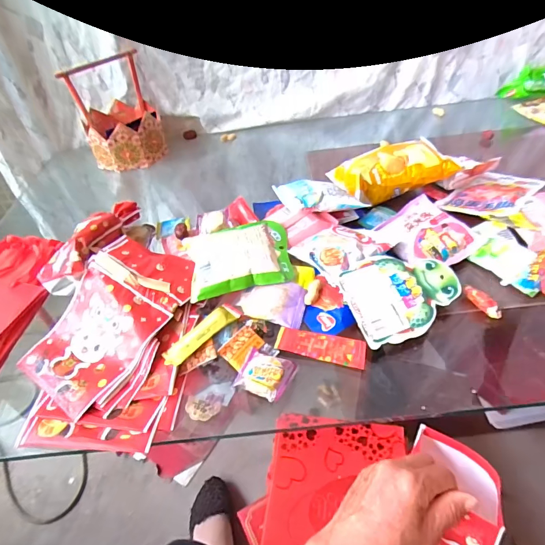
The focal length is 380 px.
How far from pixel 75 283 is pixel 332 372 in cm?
63.1

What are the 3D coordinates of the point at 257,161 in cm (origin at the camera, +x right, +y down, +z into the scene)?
(-4.0, -30.3, 103.6)

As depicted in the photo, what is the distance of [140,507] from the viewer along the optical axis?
791 millimetres

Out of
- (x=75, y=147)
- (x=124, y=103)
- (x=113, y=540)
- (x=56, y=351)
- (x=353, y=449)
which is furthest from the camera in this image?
(x=75, y=147)

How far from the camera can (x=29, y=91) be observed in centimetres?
89.3

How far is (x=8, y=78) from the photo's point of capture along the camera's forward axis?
84.2 cm

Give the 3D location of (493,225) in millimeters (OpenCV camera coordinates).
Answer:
(331, -70, 565)

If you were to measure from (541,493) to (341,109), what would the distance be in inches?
38.71

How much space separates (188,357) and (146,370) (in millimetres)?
51

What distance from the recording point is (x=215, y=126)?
3.134 feet

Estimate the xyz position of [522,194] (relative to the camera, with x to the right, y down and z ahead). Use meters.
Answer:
(0.398, -0.125, 0.602)

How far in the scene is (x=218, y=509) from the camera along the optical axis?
0.726 m

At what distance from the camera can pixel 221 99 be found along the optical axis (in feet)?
3.018

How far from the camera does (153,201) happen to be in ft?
3.499

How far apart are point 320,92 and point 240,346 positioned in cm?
71.7

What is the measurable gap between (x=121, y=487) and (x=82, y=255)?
56.8cm

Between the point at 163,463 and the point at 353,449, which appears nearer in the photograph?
the point at 353,449

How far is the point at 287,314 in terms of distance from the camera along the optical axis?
0.494m

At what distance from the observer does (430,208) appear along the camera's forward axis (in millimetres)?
579

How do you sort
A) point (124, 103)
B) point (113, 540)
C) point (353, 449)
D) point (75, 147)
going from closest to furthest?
point (353, 449)
point (113, 540)
point (124, 103)
point (75, 147)

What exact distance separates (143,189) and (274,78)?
449 millimetres

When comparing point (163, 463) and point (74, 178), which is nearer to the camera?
point (163, 463)

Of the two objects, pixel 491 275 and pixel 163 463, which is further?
pixel 163 463
